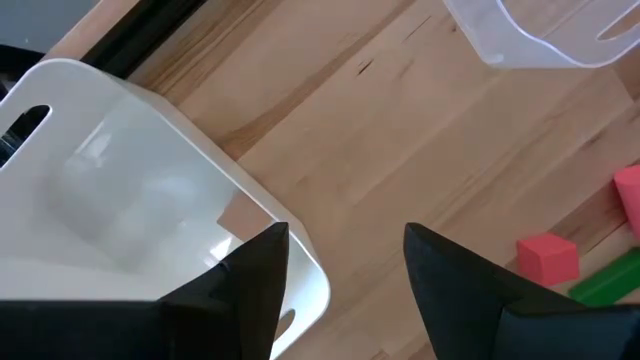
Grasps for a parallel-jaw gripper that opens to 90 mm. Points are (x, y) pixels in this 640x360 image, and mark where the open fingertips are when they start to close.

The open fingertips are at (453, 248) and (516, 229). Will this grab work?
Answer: No

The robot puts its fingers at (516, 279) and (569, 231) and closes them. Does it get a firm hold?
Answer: Yes

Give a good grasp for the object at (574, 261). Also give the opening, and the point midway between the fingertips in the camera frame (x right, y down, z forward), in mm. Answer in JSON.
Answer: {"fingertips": [[535, 229], [542, 280]], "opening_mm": 50, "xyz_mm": [188, 63, 278]}

